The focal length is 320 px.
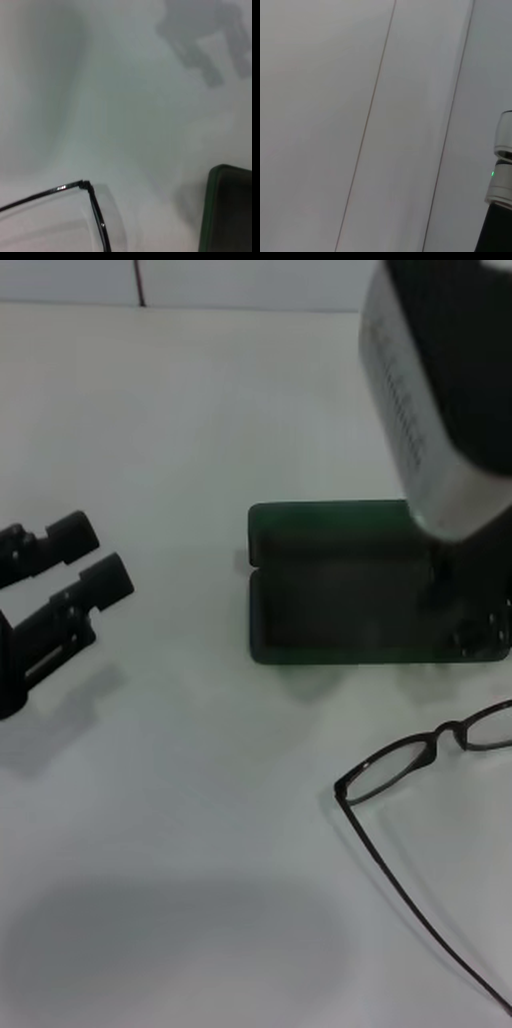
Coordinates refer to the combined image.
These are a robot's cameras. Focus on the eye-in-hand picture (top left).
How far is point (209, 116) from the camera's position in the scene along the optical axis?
0.31m

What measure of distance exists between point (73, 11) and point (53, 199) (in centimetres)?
18.1

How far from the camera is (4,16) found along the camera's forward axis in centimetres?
29.7

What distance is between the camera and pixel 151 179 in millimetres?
288

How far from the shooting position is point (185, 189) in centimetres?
29.2

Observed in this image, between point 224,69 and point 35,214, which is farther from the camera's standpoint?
point 224,69

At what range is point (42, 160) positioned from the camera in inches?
10.74

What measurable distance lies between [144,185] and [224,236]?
81 mm

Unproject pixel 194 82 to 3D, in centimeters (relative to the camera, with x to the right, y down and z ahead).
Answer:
(6.9, -4.3, 32.1)

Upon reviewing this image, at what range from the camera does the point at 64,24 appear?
12.13 inches

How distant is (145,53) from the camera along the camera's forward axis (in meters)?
0.32

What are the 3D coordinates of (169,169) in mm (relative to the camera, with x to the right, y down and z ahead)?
(40, 40, 293)

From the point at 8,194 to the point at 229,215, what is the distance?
191mm

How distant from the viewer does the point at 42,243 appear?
257 millimetres

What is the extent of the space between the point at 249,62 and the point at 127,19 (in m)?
0.14

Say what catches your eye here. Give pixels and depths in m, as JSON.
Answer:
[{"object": "case", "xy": [239, 210], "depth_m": 0.289}]
